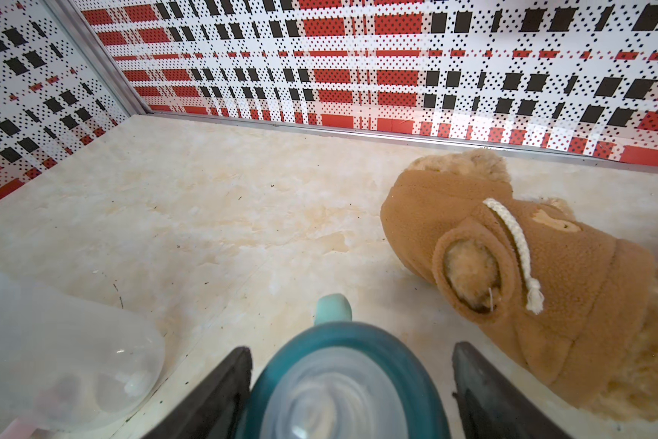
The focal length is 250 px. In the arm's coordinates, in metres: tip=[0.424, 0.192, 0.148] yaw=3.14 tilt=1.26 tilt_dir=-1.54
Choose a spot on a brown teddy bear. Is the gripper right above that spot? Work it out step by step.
Brown teddy bear: at (601, 322)
Spot straight below the gripper: (350, 366)
Offset right in the picture ≈ 0.127 m
Offset up in the picture ≈ 0.027 m
Picture right, in the arm's axes = (cos(yaw), sin(yaw)) = (cos(3.14), sin(3.14)) = (-1.000, 0.002)
Picture up, in the arm's axes = (-sin(yaw), cos(yaw)) = (-0.002, -1.000)
Move = offset right * picture right + offset up * picture up = 0.127 * (-1.000, 0.002) + 0.027 * (-0.002, -1.000) = (-0.127, -0.027) m
Target = tip + move = (0.424, 0.192) + (-0.127, -0.027) = (0.297, 0.165) m
Length of the move = sqrt((-0.127)^2 + (-0.027)^2) = 0.130 m
Lined up (within 0.02 m)? 0.130 >= 0.02, so no
